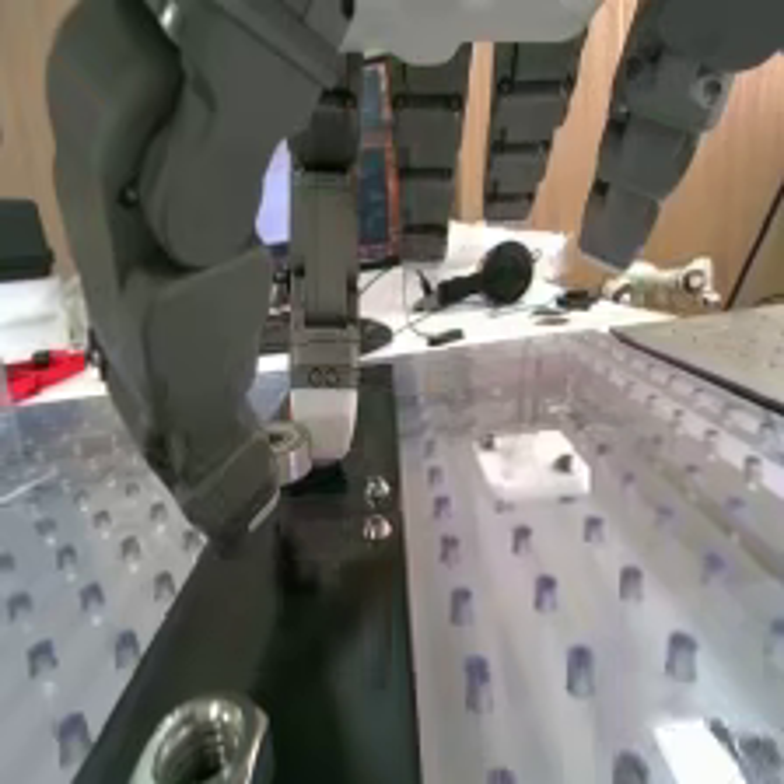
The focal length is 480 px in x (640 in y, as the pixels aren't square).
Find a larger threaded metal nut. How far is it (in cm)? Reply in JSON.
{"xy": [201, 743], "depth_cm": 7.8}
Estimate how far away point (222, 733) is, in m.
0.08
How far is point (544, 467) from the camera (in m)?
0.19
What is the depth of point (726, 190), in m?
2.55
